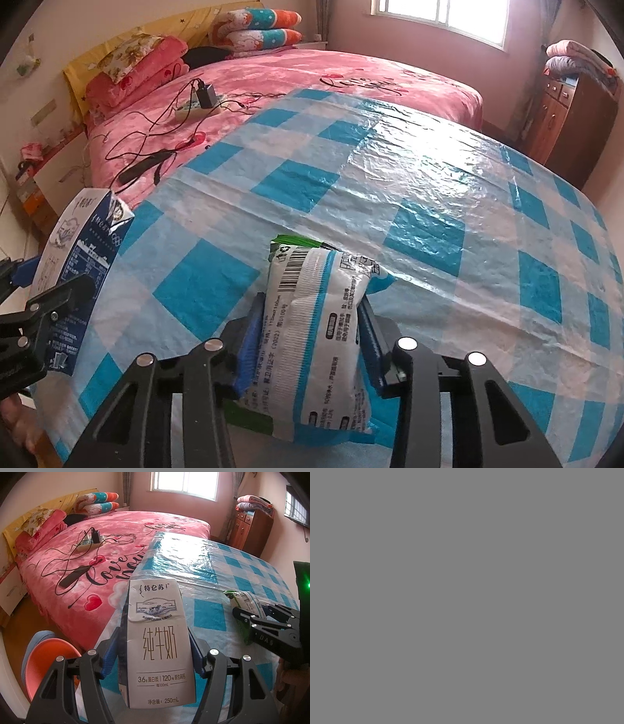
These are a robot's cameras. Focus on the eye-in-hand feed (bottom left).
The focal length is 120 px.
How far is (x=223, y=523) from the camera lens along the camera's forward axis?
5.774 ft

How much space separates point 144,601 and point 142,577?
0.120 meters

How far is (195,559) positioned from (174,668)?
274mm

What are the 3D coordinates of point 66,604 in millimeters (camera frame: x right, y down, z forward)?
(-260, 17, 290)

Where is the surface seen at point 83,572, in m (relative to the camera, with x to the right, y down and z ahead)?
(-0.270, -0.103, 0.398)

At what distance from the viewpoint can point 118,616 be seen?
0.567ft

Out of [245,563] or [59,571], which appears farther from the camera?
[59,571]

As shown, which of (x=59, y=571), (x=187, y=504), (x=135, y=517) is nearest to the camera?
(x=59, y=571)

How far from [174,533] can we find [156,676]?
46.7 cm

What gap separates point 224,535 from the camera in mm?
1873

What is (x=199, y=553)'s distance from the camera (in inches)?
12.17

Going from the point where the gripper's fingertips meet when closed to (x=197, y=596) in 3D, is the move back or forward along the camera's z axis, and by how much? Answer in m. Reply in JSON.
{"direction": "forward", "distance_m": 0.069}

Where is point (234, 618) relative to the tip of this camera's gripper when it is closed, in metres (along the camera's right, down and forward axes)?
(0.140, -0.001, 0.037)

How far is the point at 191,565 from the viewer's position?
26.2 cm

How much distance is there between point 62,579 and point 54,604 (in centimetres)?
11.7

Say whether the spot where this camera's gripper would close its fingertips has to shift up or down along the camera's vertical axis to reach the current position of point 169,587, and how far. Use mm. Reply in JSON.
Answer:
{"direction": "up", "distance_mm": 47}

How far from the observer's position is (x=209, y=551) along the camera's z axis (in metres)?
0.330

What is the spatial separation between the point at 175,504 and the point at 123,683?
2.767 metres

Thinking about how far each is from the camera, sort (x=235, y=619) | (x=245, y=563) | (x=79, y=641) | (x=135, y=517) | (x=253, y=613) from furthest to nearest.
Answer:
(x=135, y=517)
(x=245, y=563)
(x=79, y=641)
(x=235, y=619)
(x=253, y=613)

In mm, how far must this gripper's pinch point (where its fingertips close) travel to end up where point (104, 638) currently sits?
74

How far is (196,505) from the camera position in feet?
5.735

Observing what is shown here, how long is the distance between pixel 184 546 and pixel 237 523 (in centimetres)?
193.6

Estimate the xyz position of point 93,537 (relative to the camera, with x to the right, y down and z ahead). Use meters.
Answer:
(-0.316, -0.321, 0.507)

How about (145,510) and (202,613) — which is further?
(145,510)

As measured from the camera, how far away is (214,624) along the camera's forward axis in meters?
0.161

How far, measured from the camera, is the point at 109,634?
0.153m

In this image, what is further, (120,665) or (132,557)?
(132,557)
